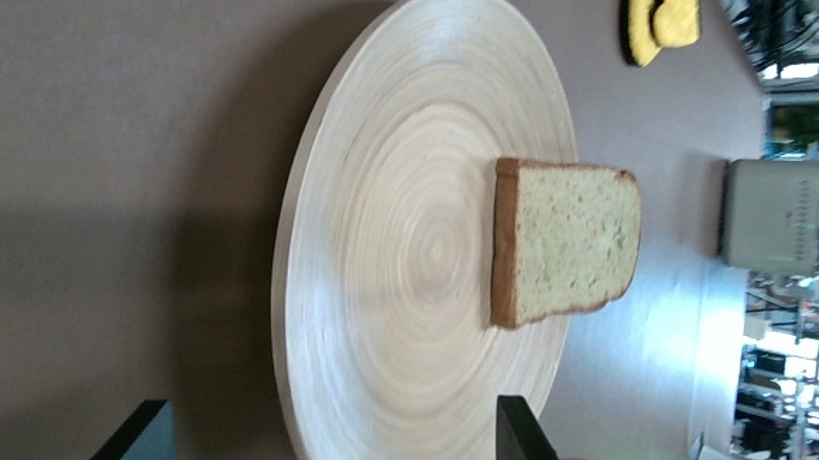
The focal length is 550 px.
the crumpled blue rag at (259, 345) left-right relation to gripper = not in the image
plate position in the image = (396, 282)
